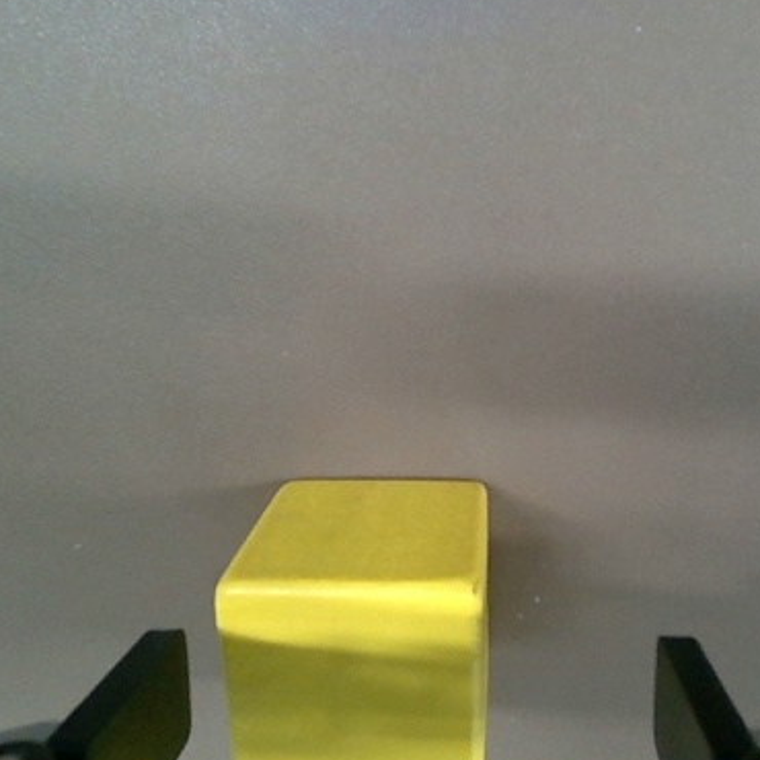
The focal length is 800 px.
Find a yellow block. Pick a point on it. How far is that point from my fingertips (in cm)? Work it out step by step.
Where the fingertips would meet: pixel (429, 656), depth ≈ 16.4 cm
Yellow block: pixel (350, 598), depth ≈ 14.2 cm
Forward = object depth − fingertip depth = 14.2 − 16.4 = -2.2 cm
Right of the fingertips ≈ -1.3 cm
Down from the fingertips ≈ -1.8 cm
Distance = √(forward² + right² + down²) = √((-2.2)² + (-1.3)² + (-1.8)²) = 3.1 cm
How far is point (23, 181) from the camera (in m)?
0.173
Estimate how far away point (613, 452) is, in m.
0.185
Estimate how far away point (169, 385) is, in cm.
18.4
